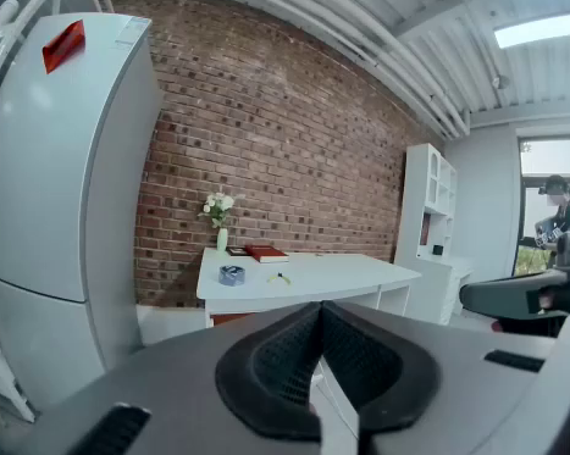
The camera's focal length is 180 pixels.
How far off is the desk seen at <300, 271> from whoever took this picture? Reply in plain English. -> It's 0.87 m away.
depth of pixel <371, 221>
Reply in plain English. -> I'd estimate 1.58 m.
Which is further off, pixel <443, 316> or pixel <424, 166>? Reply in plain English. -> pixel <424, 166>
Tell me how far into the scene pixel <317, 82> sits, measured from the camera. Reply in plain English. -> Maybe 1.19 m.
